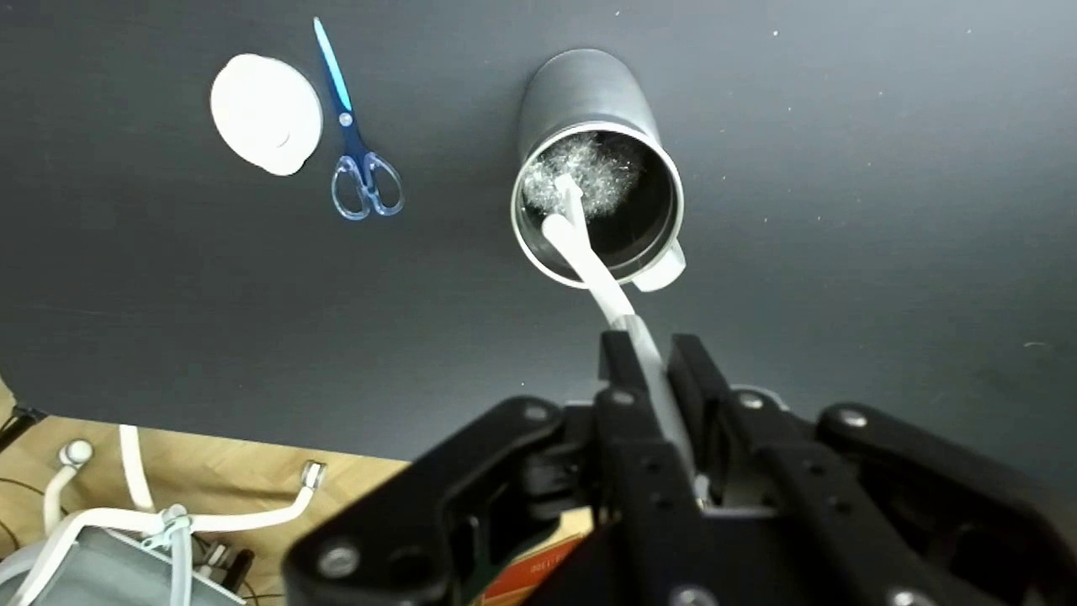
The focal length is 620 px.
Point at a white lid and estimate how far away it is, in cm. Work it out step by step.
Location: (263, 98)
Opposite edges: (238, 154), (294, 69)
Size in pixels = sqrt((294 - 238)^2 + (154 - 69)^2) = 102 px
Real size ≈ 8.7 cm
Depth = focal length * real size / size in pixels = 620 * 8.7 / 102 = 52.9 cm
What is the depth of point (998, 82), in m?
0.482
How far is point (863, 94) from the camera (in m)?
0.489
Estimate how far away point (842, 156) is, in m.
0.513
